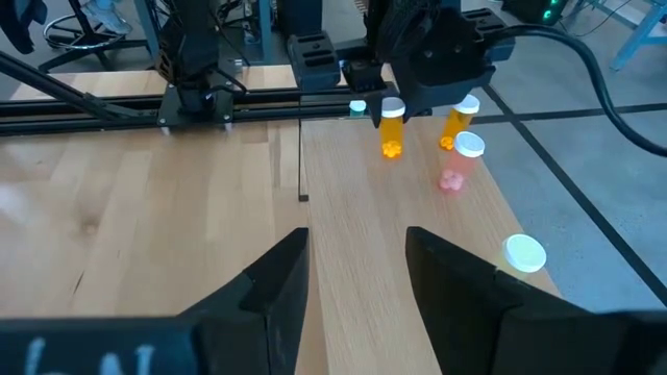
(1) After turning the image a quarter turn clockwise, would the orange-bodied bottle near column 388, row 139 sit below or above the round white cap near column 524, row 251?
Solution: above
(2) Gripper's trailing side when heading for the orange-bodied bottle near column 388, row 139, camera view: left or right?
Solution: left
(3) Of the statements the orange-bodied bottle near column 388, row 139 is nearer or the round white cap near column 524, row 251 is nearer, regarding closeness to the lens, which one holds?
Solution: the round white cap is nearer
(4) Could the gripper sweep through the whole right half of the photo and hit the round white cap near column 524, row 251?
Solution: yes
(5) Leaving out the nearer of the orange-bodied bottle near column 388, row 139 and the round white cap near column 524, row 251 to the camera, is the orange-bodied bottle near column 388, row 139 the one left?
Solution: yes
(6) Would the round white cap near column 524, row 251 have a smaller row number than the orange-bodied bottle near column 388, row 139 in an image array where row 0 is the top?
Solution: no
